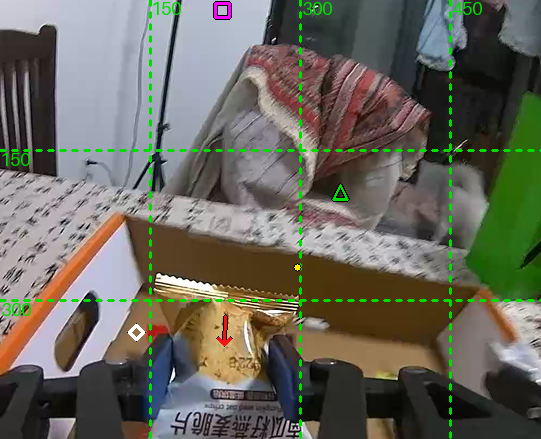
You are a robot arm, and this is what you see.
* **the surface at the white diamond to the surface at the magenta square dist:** 157.1 centimeters
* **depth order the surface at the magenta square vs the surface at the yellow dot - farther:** the surface at the magenta square
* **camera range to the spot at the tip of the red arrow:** 13.9 centimeters
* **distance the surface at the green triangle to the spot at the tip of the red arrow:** 111.0 centimeters
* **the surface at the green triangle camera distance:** 121.8 centimeters
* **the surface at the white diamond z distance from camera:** 29.3 centimeters
